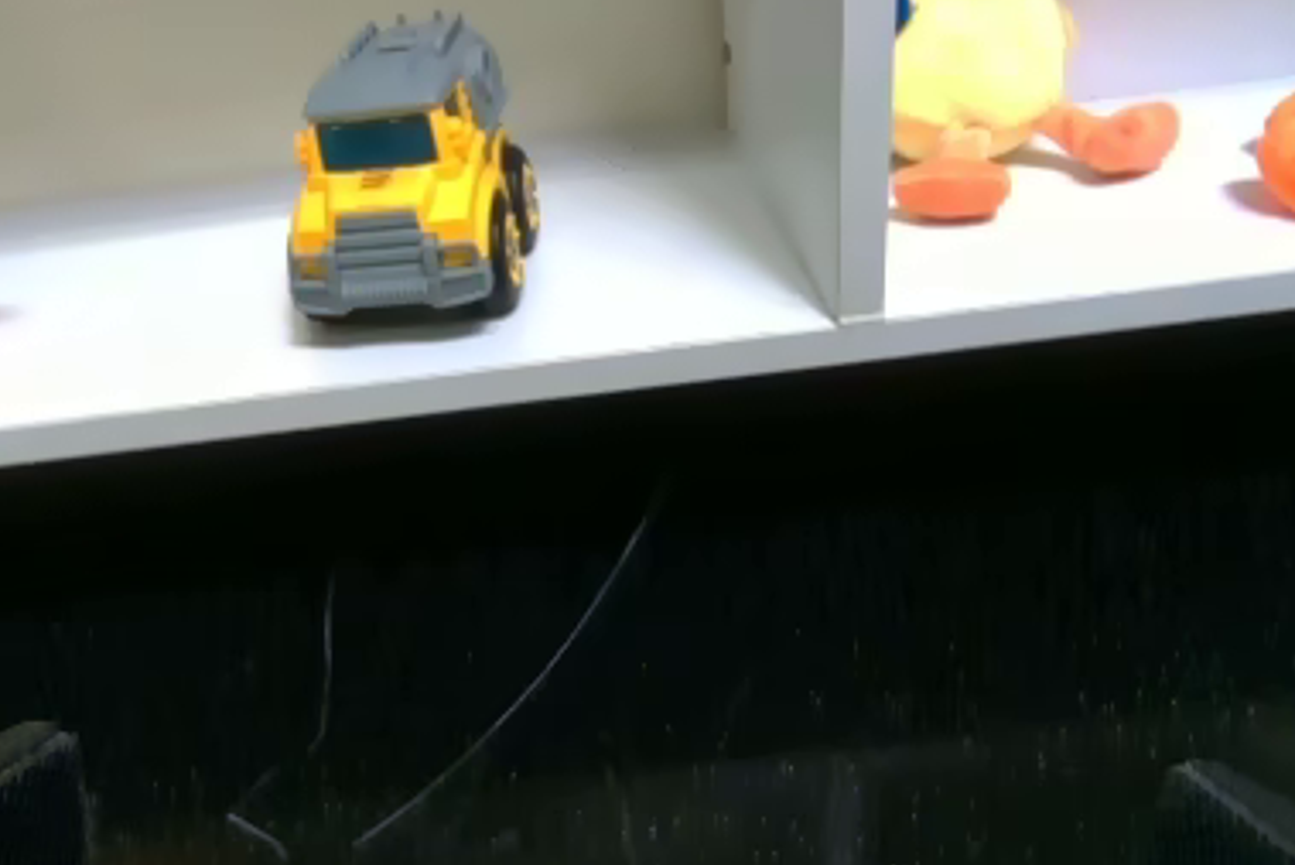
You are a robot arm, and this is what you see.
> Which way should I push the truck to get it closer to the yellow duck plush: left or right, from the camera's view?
right
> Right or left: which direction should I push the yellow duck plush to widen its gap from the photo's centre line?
right
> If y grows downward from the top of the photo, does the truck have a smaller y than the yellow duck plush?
no
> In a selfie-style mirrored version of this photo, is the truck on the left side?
no
